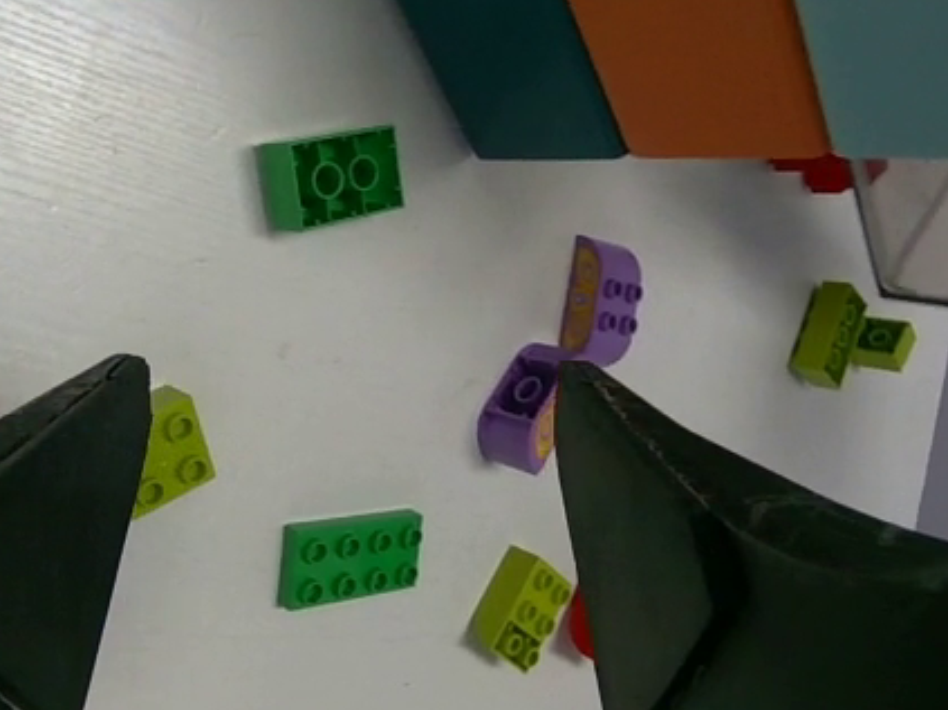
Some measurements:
**Looking from the bottom of the picture upward, is the yellow-green brick at (523, 601) seen earlier than the purple brick at (603, 292)? Format: JSON**
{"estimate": "yes"}

**Relative to the purple brick at (603, 292), does the gripper go away from or toward it when sliding slightly right in the camera's view? Format: JSON**
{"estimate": "toward"}

